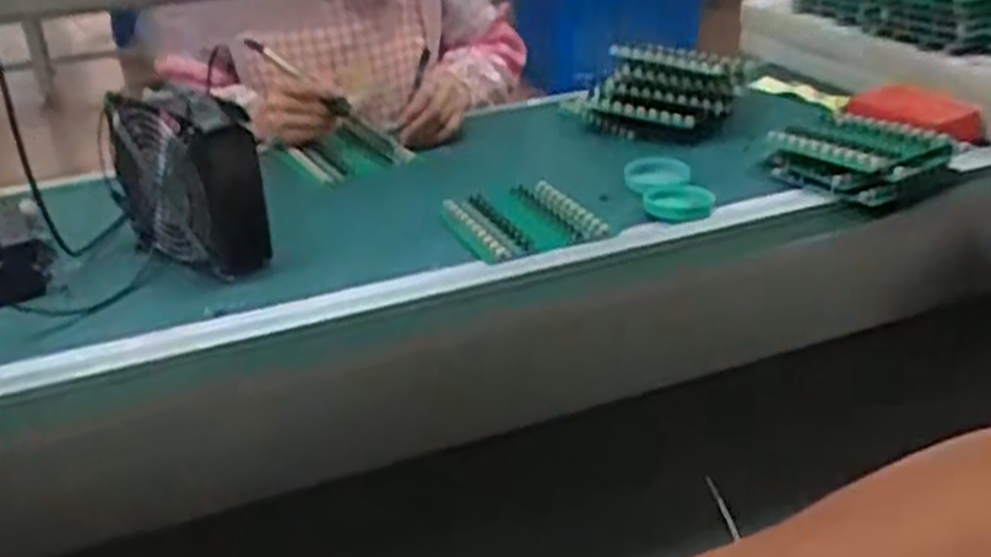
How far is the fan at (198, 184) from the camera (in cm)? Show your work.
Opposite edges: (190, 91), (190, 266)
Physical size ≈ 15.5 cm
Size in the image = 266 - 91 = 175 px
Focal length ≈ 980 px
Depth = focal length · physical size / size in the image = 980 · 15.5 / 175 = 86.8 cm
